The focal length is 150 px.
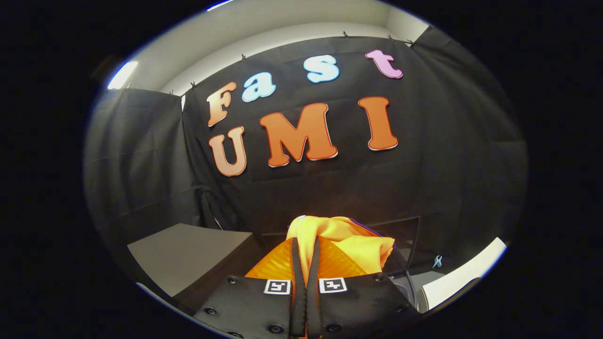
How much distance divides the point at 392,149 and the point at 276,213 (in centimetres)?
74.7

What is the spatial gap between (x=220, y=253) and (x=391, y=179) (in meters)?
0.779

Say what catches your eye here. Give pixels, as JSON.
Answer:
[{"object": "washing machine", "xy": [424, 287]}]

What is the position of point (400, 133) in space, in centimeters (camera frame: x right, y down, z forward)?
(48.3, -22.6, 64.0)

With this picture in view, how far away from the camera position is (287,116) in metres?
0.744

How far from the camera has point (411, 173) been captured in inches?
25.70

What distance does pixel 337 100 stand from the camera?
2.247 ft

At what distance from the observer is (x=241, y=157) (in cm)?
82.0

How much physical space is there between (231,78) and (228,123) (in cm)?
41.7

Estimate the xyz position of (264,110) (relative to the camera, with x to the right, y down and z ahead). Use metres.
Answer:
(-0.235, -0.398, 0.765)

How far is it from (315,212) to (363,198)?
0.264 m

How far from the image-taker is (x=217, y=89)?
0.802 meters

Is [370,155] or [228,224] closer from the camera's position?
[370,155]

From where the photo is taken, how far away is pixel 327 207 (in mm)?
770

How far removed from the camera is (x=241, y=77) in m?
0.766

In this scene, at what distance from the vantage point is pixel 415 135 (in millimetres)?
621

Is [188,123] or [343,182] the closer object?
[343,182]
